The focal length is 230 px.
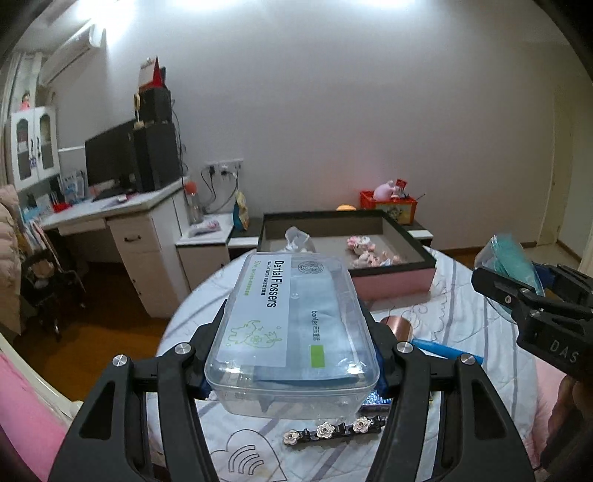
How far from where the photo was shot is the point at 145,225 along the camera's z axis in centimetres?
89.9

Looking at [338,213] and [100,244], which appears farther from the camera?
[100,244]

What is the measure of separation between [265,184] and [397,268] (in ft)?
3.913

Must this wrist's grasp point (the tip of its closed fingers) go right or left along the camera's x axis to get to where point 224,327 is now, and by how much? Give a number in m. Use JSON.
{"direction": "left", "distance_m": 0.026}

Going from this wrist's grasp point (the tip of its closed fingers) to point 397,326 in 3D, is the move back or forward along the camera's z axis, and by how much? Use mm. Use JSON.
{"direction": "forward", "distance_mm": 91}

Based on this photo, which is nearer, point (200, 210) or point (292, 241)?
point (292, 241)

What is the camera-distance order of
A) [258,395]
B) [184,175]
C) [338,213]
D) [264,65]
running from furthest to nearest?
[184,175], [264,65], [338,213], [258,395]

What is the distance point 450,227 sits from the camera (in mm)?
1536

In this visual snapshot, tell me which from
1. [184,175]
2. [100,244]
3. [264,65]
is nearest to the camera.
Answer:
[264,65]

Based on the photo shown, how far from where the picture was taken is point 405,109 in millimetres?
1149

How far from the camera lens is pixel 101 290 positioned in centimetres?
139.5

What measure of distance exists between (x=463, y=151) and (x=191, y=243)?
1967 millimetres

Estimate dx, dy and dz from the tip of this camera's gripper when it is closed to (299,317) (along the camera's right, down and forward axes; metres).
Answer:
(0.004, -0.005, -0.042)

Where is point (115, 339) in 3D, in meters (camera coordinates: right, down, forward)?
(-1.076, 0.582, 0.999)

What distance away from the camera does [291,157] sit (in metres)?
1.299

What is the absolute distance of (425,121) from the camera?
117.6 cm

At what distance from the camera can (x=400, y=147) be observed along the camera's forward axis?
1.270 meters

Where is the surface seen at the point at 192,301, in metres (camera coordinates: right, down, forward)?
(-0.152, 0.090, 0.323)

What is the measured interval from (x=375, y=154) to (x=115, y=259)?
7.569 ft

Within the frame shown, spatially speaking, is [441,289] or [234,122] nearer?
[441,289]

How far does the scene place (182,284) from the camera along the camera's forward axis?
3.874 ft

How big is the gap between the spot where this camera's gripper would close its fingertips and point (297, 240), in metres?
0.270

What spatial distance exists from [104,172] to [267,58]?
4.187 ft

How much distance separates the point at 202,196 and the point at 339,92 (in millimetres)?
1075

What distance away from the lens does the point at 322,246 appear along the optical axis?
462 millimetres

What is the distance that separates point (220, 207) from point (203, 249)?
0.387m

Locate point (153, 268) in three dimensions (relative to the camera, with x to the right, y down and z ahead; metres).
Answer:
(-0.702, 0.126, 1.016)
